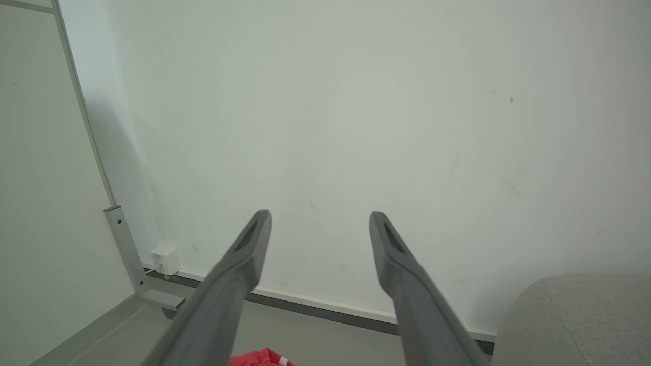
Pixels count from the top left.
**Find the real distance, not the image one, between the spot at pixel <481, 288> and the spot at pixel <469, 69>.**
0.466 m

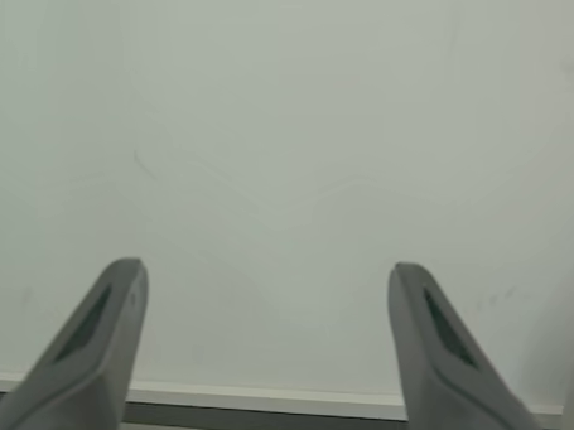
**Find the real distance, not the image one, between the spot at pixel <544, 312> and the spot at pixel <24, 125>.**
0.581 m

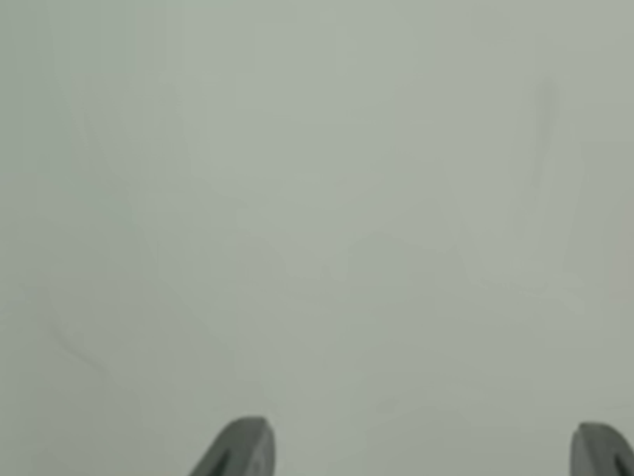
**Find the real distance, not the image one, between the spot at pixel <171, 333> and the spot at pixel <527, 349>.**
0.229 m

